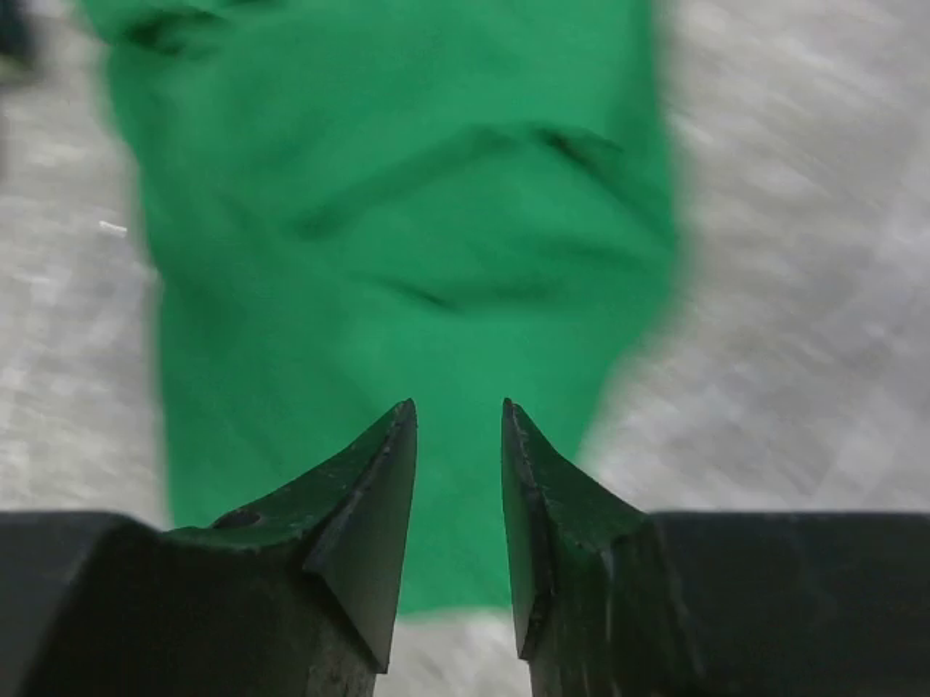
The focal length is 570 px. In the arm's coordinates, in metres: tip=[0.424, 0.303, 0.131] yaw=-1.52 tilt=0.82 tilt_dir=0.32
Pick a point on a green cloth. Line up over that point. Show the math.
Green cloth: pixel (409, 196)
Going straight down, the gripper lands at: (535, 364)
Gap right in the image ≈ -0.059 m
Gap up in the image ≈ 0.076 m
Image right, in the arm's axes = (cos(yaw), sin(yaw)) = (cos(-1.52), sin(-1.52)) = (0.051, -0.999)
Image up, in the arm's axes = (-sin(yaw), cos(yaw)) = (0.999, 0.051)
Move = gap right × image right + gap up × image up = -0.059 × (0.051, -0.999) + 0.076 × (0.999, 0.051) = (0.073, 0.063) m
Target = tip + move = (0.424, 0.303) + (0.073, 0.063) = (0.497, 0.366) m
Length of the move = √(0.073² + 0.063²) = 0.096 m
Already lined up (within 0.02 m)? 0.096 ≥ 0.02, so no
